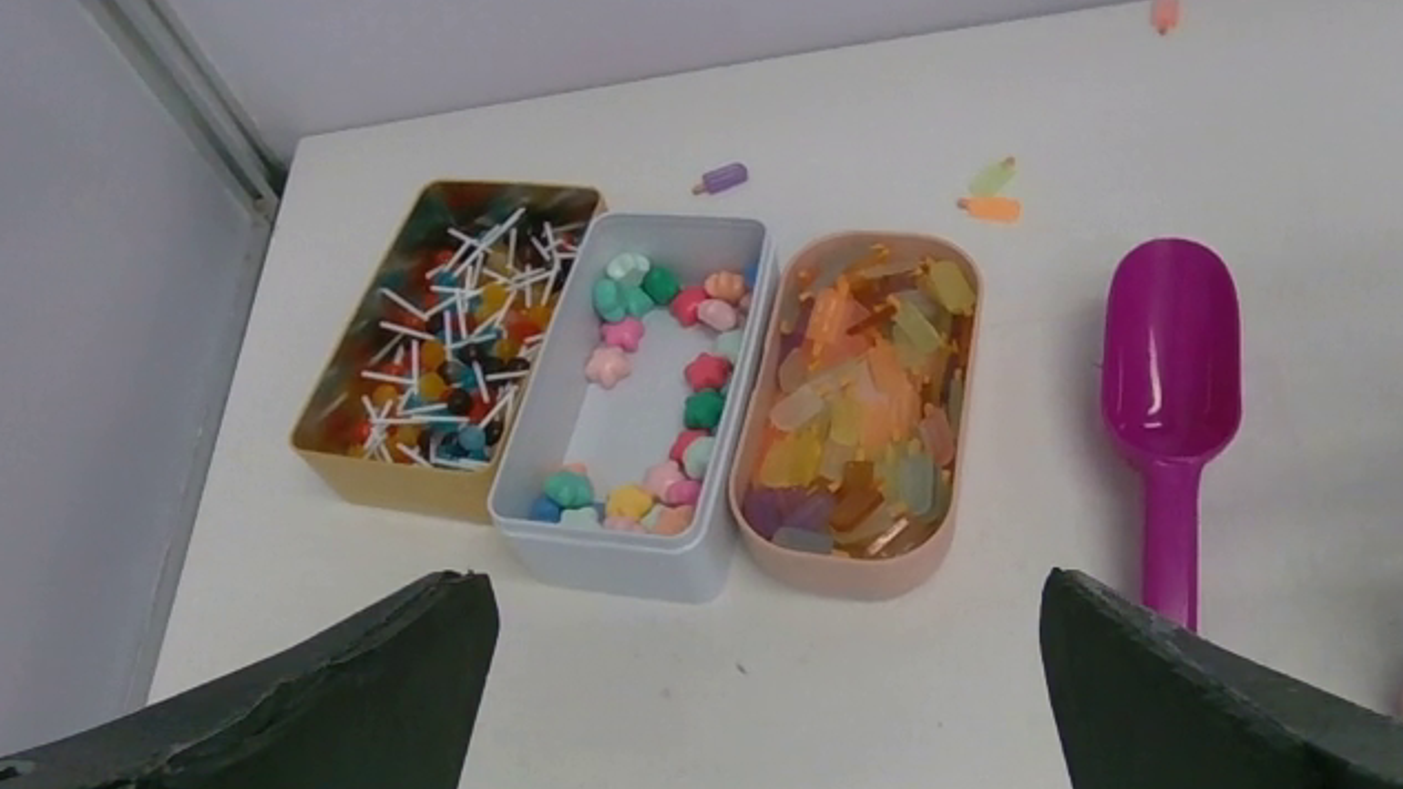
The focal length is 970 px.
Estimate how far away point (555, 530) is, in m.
0.42
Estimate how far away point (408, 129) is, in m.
0.67
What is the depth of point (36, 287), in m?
0.50
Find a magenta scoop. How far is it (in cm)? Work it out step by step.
Pixel: (1171, 313)
Endpoints: (1111, 434), (1233, 434)
Size in pixels = 1233 - 1111 = 122 px
Real size ≈ 5.1 cm
Distance from the camera = focal length * real size / size in pixels = 970 * 5.1 / 122 = 40.5 cm
